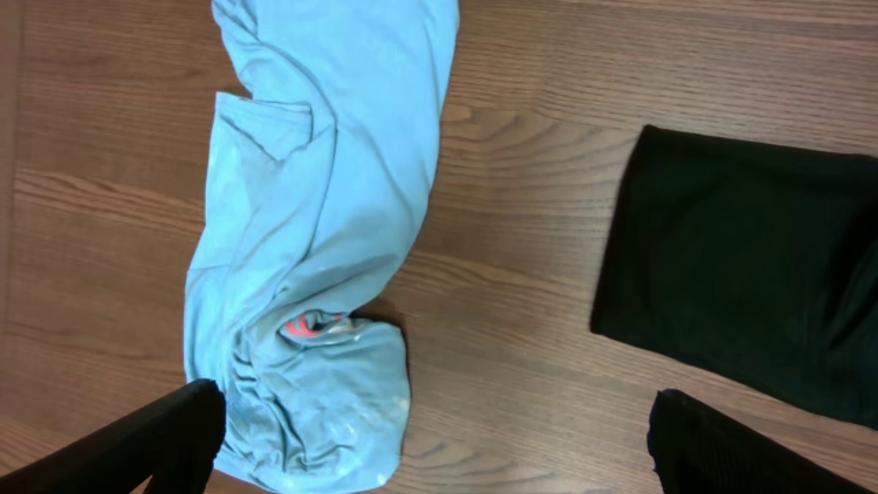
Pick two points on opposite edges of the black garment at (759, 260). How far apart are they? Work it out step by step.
True size ≈ 17.0 cm
Endpoints: (733, 378), (784, 147)
Size in pixels = √((784 - 733)² + (378 - 147)²) = 237 px
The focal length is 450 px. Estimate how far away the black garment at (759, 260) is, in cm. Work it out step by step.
Depth = focal length × true size / size in pixels = 450 × 17.0 / 237 = 32.3 cm
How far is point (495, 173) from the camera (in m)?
0.362
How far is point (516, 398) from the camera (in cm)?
37.3
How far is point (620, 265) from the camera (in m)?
0.340
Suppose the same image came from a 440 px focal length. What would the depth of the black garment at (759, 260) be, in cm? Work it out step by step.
Depth = focal length × true size / size in pixels = 440 × 17.0 / 237 = 31.6 cm
